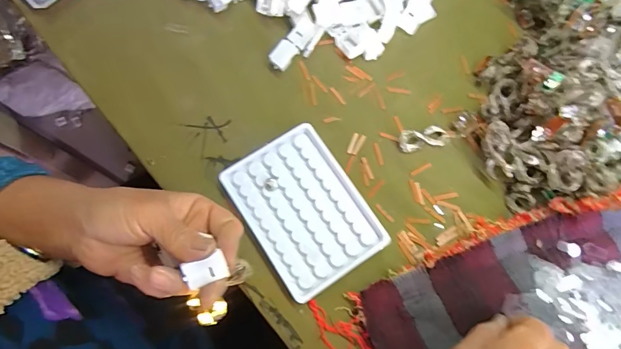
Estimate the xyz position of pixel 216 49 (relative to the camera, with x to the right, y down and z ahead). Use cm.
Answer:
(-9.3, -12.4, 39.2)

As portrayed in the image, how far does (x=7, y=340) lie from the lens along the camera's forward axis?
0.25 meters

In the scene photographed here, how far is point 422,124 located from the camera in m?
0.38

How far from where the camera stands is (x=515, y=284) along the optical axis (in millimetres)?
327

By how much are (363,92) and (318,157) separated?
82 mm

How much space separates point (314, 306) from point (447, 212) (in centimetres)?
14.4

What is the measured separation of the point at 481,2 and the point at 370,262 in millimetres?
296

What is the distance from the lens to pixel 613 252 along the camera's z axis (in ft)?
1.07

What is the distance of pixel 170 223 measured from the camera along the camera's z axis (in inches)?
10.62

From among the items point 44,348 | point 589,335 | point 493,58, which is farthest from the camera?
point 493,58

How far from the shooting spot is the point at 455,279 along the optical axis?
1.072 feet

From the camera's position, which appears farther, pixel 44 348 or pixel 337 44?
pixel 337 44

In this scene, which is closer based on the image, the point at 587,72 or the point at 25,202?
the point at 25,202

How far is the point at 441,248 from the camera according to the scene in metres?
0.34

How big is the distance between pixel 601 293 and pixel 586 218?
0.06 metres

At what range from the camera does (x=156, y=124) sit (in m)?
0.36

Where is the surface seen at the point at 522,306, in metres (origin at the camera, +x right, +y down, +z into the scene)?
(0.172, 0.108, 0.322)

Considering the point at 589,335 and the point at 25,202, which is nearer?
the point at 25,202

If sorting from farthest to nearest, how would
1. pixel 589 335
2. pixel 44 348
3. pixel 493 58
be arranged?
pixel 493 58 > pixel 589 335 > pixel 44 348

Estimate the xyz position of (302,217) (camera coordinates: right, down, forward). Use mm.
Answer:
(-7, 37, 342)

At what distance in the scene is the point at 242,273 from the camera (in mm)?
312

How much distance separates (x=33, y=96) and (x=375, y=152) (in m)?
0.95

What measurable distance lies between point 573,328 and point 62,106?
1227 mm
